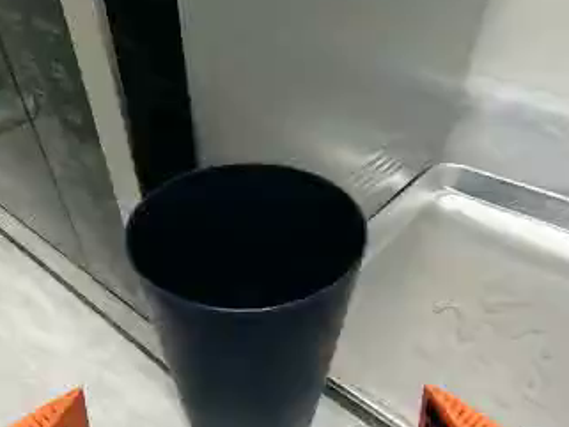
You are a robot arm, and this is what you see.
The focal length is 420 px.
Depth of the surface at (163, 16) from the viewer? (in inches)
About 6 in.
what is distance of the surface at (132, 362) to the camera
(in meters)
About 0.28 m.
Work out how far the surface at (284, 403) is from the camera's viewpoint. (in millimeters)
About 158 mm.
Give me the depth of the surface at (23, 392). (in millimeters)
About 260 mm.
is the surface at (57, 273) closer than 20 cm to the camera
No.
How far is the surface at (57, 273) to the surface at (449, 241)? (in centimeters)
About 36 cm.
